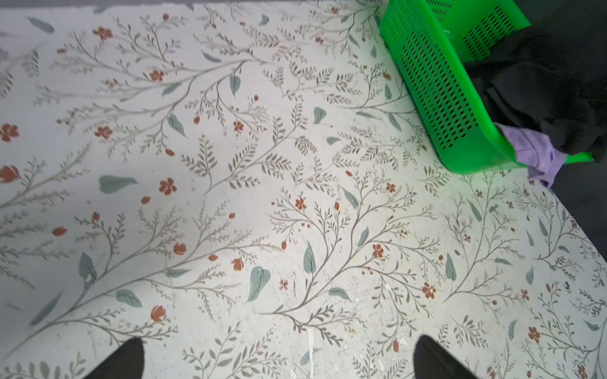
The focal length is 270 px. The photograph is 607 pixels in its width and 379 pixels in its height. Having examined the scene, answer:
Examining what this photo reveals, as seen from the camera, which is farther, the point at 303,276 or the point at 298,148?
the point at 298,148

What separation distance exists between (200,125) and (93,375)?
0.268 meters

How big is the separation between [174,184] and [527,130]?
38.5 cm

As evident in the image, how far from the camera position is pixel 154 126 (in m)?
0.278

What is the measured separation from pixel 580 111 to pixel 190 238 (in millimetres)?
476

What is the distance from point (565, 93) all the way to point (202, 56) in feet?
1.548

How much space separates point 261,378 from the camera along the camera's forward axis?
9.01 inches

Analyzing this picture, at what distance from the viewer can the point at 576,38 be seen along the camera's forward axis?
19.78 inches

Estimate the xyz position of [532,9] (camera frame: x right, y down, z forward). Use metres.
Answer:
(0.403, -0.298, 0.535)

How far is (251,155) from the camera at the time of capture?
0.313m

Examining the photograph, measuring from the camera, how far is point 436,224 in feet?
1.266

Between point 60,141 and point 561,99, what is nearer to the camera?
point 60,141

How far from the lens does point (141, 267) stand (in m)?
0.224

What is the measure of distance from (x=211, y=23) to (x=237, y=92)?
11.1cm

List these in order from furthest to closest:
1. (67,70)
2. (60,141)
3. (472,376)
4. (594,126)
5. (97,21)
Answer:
(594,126), (97,21), (67,70), (60,141), (472,376)

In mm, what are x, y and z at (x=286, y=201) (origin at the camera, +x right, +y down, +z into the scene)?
(-20, 13, 307)

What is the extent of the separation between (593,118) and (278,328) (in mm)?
429

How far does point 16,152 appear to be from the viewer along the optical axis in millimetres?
217

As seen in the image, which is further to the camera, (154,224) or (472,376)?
(154,224)

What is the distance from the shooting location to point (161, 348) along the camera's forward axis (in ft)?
0.681

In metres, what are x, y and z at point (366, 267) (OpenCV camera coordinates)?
(0.069, 0.083, 0.316)

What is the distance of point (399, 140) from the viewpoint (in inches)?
16.76

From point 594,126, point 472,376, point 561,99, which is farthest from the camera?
point 561,99
